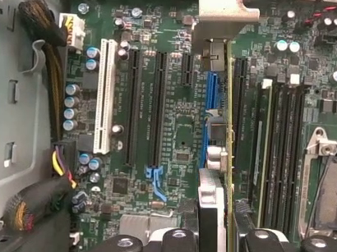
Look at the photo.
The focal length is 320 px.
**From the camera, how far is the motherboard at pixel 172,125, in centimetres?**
Approximately 25.6 cm

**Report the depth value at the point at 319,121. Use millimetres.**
Approximately 247 mm

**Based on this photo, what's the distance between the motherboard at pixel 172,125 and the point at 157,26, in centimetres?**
Approximately 7.8 cm

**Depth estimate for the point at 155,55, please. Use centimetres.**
Approximately 25.2 cm

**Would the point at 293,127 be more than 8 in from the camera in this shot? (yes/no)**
Yes

